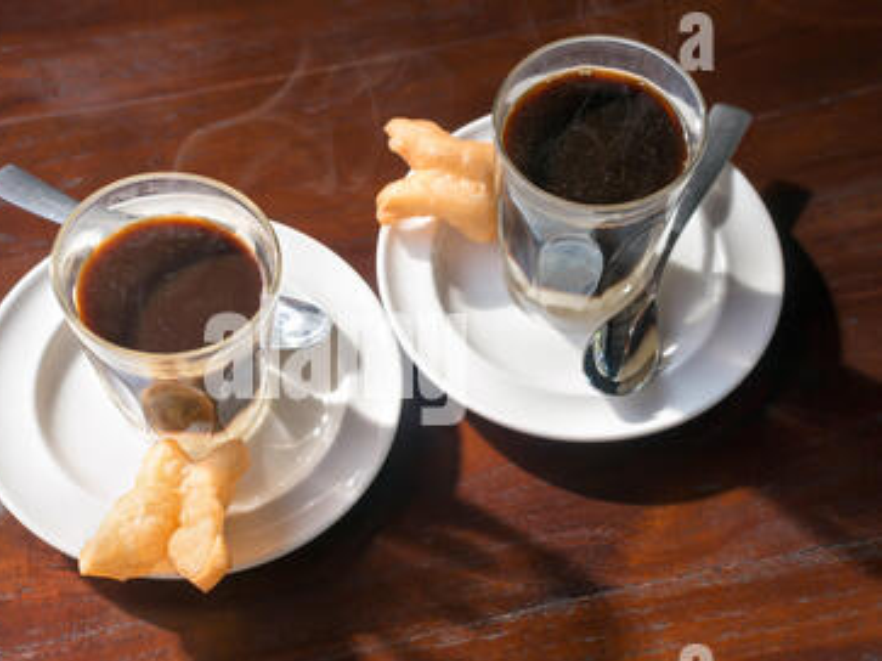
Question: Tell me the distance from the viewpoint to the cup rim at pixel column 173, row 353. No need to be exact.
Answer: 519 mm

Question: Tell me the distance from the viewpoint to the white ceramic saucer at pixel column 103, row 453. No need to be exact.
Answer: 554 mm

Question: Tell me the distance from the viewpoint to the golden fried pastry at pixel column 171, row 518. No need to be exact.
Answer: 521 mm

